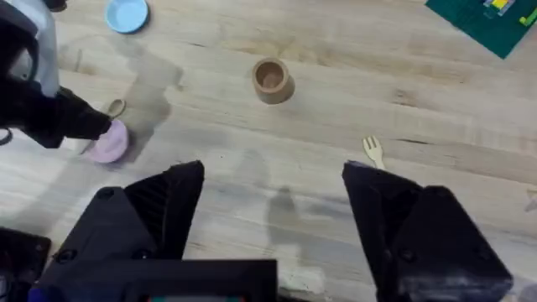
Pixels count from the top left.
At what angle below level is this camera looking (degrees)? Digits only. 81
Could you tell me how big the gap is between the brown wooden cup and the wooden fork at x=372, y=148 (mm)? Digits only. 137
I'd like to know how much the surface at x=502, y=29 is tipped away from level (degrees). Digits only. 3
